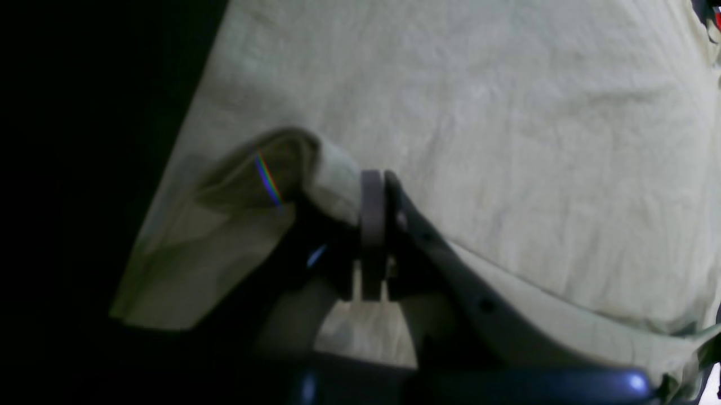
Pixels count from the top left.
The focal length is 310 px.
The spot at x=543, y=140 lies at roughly 194 millimetres from the camera.
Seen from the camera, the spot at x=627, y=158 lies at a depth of 244 millimetres.
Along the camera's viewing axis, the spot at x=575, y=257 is 222 millimetres out.
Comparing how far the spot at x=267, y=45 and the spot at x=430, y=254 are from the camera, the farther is the spot at x=267, y=45.
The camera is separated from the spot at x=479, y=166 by 171 millimetres.
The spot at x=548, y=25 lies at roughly 194 millimetres from the camera.
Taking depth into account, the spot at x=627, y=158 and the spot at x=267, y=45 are 280 millimetres apart.
